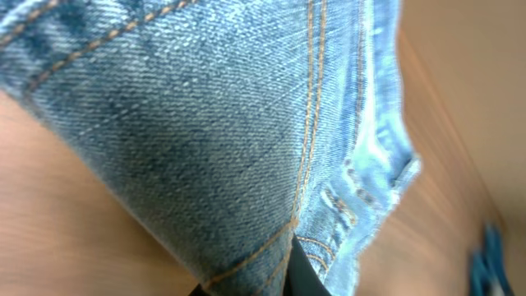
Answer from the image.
L/R offset to the deep blue garment @ (222, 102) from the tips, in metres?
0.014 m left
How far away from the viewer does the deep blue garment @ (222, 102) sit, in metres?
0.094 m
How far is the deep blue garment @ (222, 102) displaced vertically from the end effector's aim, in the end effector frame, in metres?
0.046 m up
